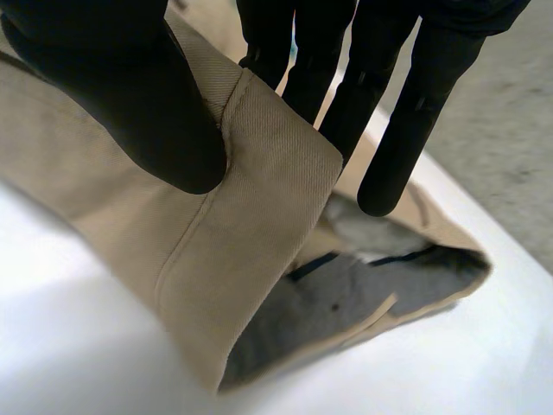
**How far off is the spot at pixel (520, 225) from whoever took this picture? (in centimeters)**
50.6 centimeters

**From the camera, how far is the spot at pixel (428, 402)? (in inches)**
7.4 inches

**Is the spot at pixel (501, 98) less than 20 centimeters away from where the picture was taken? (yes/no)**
No

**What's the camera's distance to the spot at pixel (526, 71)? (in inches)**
19.3 inches

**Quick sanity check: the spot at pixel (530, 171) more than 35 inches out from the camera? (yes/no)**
No

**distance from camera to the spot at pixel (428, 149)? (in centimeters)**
59.4 centimeters

